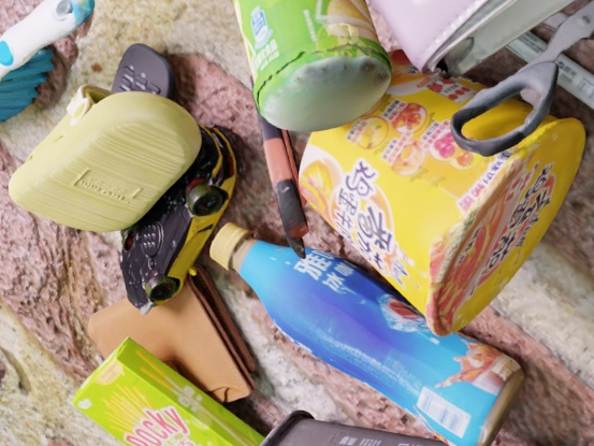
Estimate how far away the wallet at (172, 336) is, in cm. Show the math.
Endpoints: (187, 278), (243, 399)
Real size ≈ 10.3 cm
Size in the image = √((243 - 187)² + (399 - 278)²) = 133 px
Focal length ≈ 990 px
Depth = focal length · real size / size in the image = 990 · 10.3 / 133 = 76.7 cm
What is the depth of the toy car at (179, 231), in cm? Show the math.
Endpoints: (235, 149), (127, 296)
Real size ≈ 13.3 cm
Size in the image = √((235 - 127)² + (296 - 149)²) = 182 px
Depth = focal length · real size / size in the image = 990 · 13.3 / 182 = 72.3 cm
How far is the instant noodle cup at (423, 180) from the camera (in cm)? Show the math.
Endpoints: (402, 296), (578, 120)
Real size ≈ 14.0 cm
Size in the image = √((578 - 402)² + (296 - 120)²) = 249 px
Depth = focal length · real size / size in the image = 990 · 14.0 / 249 = 55.7 cm
